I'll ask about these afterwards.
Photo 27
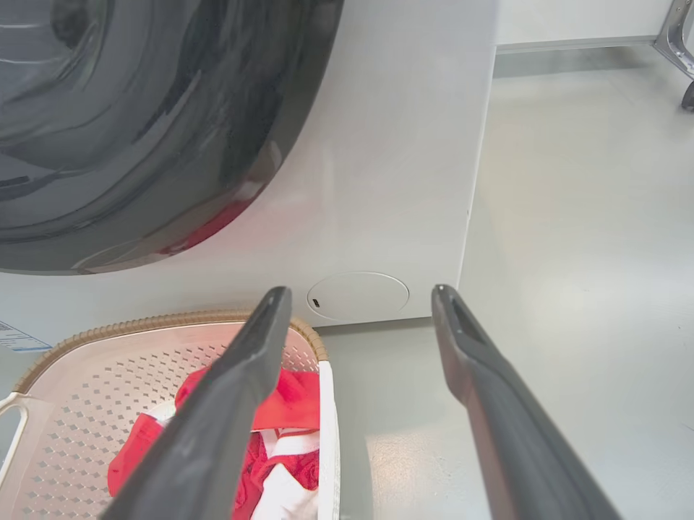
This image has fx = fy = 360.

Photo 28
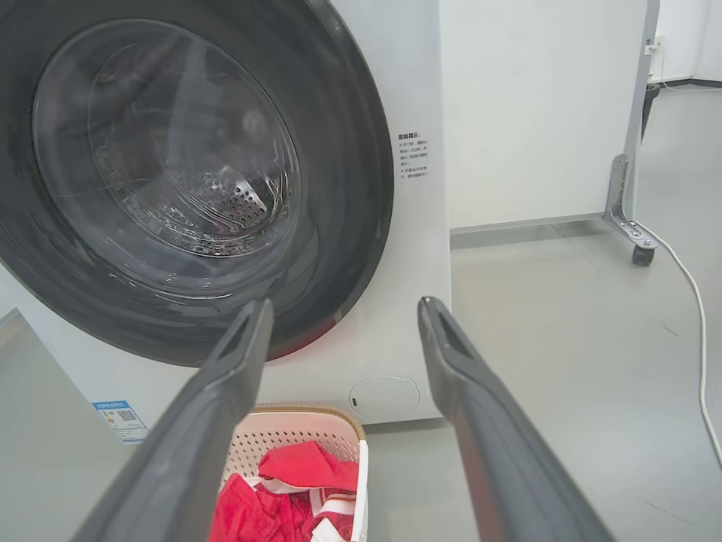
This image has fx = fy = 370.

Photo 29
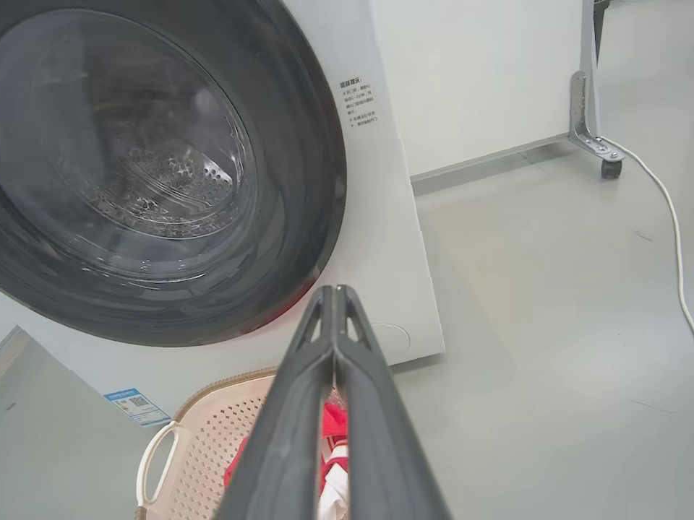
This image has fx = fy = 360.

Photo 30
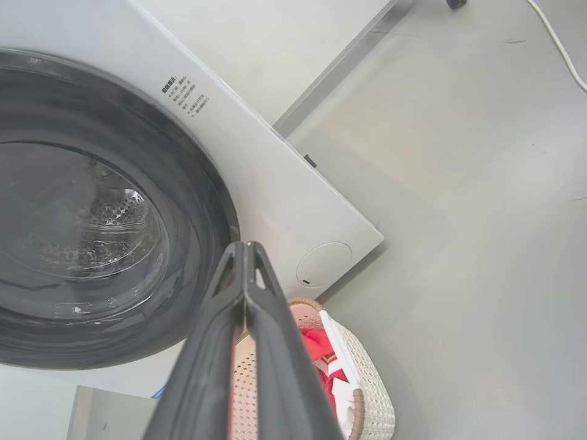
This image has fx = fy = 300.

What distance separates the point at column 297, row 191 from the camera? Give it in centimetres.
47.7 centimetres.
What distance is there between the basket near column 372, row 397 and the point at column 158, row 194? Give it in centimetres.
38.6 centimetres.
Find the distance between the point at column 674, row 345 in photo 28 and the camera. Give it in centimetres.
68.9 centimetres.
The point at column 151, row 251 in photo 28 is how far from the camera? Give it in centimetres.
49.7 centimetres.
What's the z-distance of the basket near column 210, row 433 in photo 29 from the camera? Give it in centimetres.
54.1 centimetres.
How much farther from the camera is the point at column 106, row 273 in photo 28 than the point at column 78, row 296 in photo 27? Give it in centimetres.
9.2 centimetres.
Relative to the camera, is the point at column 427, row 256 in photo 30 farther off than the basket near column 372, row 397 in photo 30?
Yes.
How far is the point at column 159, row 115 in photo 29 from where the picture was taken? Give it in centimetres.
42.4 centimetres.
